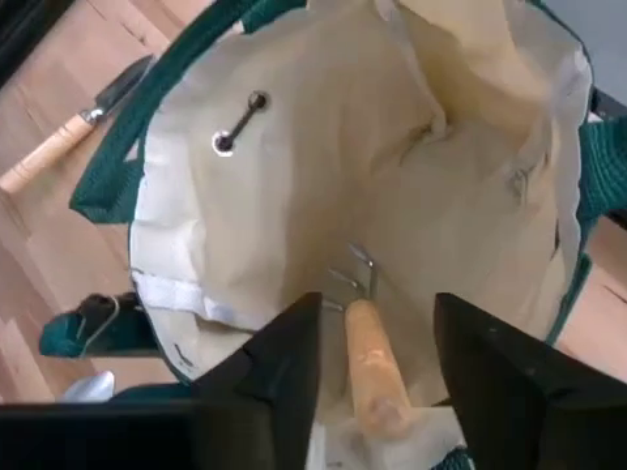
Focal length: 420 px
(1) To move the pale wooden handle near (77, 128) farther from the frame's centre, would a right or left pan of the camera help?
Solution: Right
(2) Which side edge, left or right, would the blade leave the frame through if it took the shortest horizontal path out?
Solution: Left
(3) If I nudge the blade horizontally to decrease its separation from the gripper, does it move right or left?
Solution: Right
